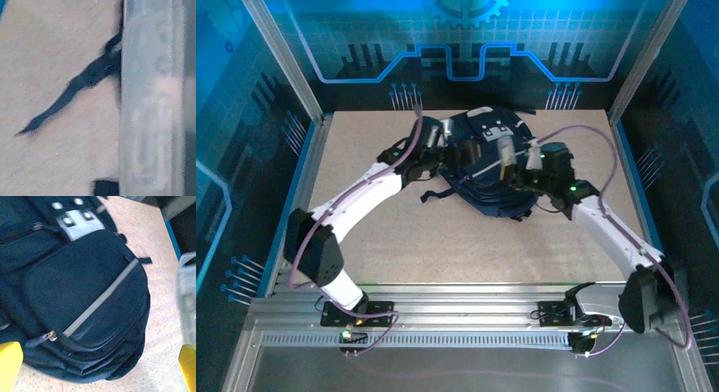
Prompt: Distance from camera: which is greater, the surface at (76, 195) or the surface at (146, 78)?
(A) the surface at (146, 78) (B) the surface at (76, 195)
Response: B

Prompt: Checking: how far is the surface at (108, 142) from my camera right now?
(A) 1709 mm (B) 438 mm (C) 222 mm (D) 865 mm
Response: B

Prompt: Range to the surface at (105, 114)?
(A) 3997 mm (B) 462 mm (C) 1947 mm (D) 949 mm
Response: B

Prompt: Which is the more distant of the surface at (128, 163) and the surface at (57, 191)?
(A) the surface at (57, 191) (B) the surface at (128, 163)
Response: A

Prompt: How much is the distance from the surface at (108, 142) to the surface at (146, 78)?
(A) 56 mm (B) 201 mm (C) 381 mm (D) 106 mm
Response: C

